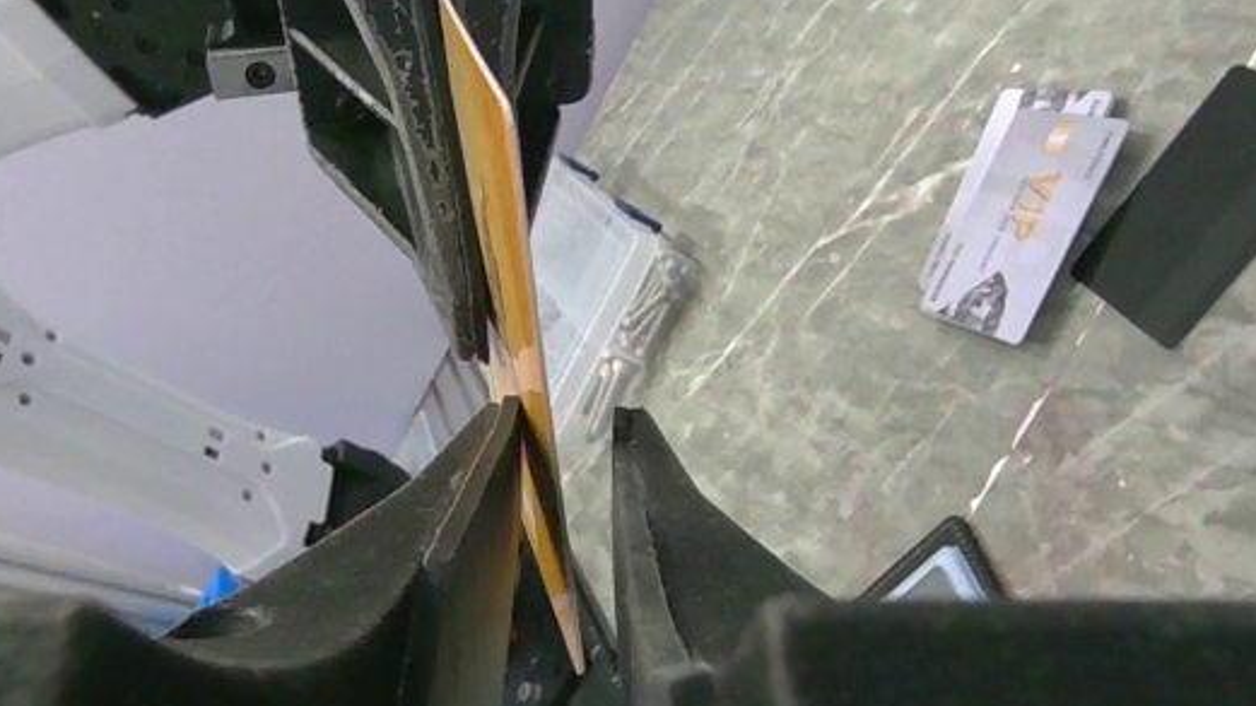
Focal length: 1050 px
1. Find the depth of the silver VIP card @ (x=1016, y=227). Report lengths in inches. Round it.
15
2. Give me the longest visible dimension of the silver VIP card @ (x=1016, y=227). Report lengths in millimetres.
85
